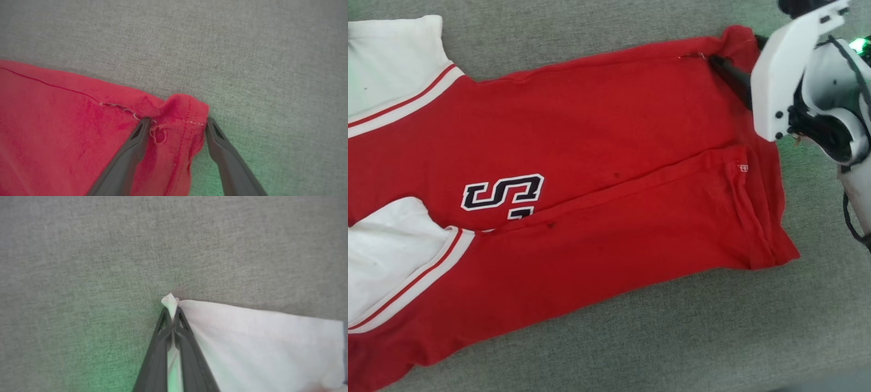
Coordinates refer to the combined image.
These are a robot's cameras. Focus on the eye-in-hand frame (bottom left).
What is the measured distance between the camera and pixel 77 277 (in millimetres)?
94

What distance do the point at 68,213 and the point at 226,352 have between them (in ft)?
0.490

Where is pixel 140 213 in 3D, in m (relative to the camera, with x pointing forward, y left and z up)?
(0.098, 0.024, 0.056)

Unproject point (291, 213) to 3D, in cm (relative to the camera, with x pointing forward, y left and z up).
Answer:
(10.1, -9.3, 6.0)

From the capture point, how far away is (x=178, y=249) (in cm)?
10.0

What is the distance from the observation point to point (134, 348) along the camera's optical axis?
0.100 metres

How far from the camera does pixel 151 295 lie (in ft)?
0.330

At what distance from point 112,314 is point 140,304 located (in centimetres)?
2.1

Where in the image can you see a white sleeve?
[258, 343]

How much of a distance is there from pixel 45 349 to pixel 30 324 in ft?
0.071

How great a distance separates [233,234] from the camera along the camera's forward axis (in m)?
0.100

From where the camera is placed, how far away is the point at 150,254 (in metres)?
0.099

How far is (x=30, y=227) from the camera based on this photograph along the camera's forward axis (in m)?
0.088

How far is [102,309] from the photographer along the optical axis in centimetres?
9.7

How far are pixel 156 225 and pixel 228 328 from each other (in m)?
0.092
